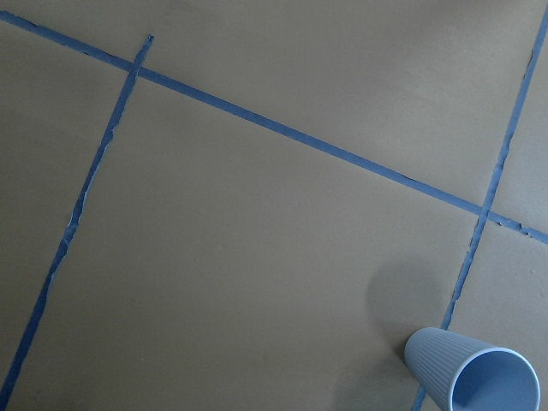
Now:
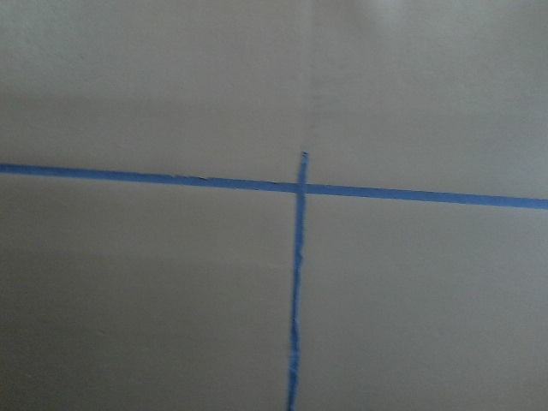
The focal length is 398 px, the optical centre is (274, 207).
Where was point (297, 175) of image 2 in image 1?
[135, 54]
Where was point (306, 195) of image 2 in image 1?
[137, 77]
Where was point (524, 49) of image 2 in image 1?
[389, 17]
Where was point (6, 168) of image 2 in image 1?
out of view
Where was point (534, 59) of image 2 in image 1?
[394, 30]
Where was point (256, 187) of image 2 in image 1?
[88, 52]
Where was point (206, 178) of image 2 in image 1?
[38, 24]
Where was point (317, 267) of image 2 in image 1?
[124, 151]
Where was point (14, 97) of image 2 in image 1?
out of view
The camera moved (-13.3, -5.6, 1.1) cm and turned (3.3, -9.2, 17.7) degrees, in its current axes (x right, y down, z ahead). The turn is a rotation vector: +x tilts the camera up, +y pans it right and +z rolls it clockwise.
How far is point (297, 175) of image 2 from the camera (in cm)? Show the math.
Match in image 1: (135, 54)
Lens distortion: small
Without the rotation = (135, 54) rotated by (-3.3, 9.2, -17.7) degrees = (171, 123)
Shift in x = 171 − 297 = -126 px
Pixels from centre = 171 − 274 = -103 px
Depth = (focal length × move right − pixels from centre × move ahead) ÷ shift = (398 × (-13.3) − (-103) × 1.1) ÷ (-126) = (-5293.4 − (-113.3)) ÷ (-126) = -5180.1 ÷ (-126) = 41.1 cm
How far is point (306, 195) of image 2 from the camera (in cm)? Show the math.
Match in image 1: (137, 77)
Lens distortion: small
Without the rotation = (137, 77) rotated by (-3.3, 9.2, -17.7) degrees = (179, 142)
Shift in x = 179 − 306 = -127 px
Pixels from centre = 179 − 274 = -95 px
Depth = (focal length × move right − pixels from centre × move ahead) ÷ shift = (398 × (-13.3) − (-95) × 1.1) ÷ (-127) = (-5293.4 − (-104.5)) ÷ (-127) = -5188.9 ÷ (-127) = 40.9 cm
